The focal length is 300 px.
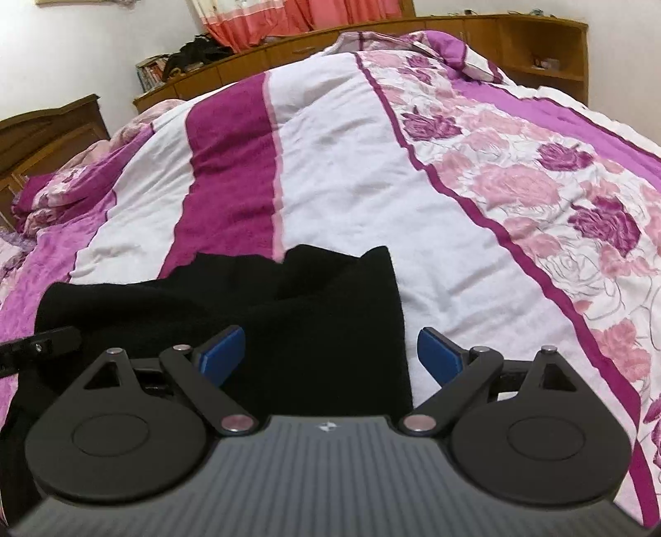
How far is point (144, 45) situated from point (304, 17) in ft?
4.999

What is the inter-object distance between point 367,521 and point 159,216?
2.008 ft

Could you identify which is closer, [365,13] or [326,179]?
[326,179]

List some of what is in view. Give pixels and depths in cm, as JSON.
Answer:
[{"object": "bed", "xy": [351, 165], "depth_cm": 45.0}]

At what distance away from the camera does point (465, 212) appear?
32.4 centimetres

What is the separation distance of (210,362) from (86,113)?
92.76 inches

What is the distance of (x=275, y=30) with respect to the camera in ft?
6.902

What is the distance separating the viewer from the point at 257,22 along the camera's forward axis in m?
2.073

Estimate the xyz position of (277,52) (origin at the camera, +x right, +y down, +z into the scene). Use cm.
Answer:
(-39.6, -155.0, 195.1)

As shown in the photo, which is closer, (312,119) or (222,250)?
(222,250)

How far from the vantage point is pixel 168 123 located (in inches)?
25.26

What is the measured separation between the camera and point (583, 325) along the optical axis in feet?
0.610

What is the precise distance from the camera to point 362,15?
192.3 centimetres

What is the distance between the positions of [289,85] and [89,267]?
0.571 metres

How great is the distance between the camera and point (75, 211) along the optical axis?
30.07 inches

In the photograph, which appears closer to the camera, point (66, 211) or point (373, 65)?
point (373, 65)

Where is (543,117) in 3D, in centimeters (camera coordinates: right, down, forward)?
(43.9, -28.6, 47.6)

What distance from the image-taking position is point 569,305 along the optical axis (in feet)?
0.666
